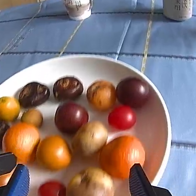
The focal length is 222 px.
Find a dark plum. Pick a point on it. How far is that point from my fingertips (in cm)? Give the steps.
Where the fingertips would meet: pixel (82, 173), depth ≈ 12.9 cm
Dark plum: pixel (133, 92), depth ≈ 24.5 cm
Forward = object depth - fingertip depth = 24.5 - 12.9 = 11.6 cm
Right of the fingertips ≈ 5.9 cm
Down from the fingertips ≈ -5.9 cm
Straight-line distance = sqrt(forward^2 + right^2 + down^2) = sqrt(11.6^2 + 5.9^2 + (-5.9)^2) = 14.3 cm
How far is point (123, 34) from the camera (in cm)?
40.5
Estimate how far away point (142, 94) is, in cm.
24.4
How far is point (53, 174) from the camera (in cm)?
24.1
